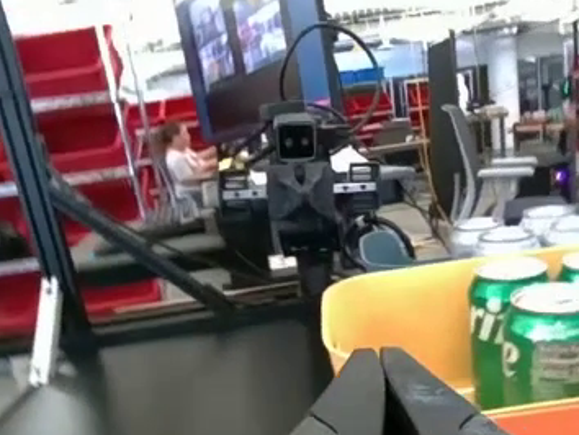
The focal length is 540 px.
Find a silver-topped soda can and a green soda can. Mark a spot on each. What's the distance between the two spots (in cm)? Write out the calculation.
Silver-topped soda can: pixel (480, 224), depth ≈ 57.4 cm
Green soda can: pixel (507, 273), depth ≈ 40.1 cm
Difference in the image plane ≈ 6.3 cm
Depth difference = 57.4 - 40.1 = 17.3 cm
Distance = √(difference in the image plane² + depth difference²) = √(6.3² + 17.3²) = 18.4 cm
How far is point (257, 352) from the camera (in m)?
0.648
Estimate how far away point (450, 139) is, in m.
2.792
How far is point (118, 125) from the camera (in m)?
2.196
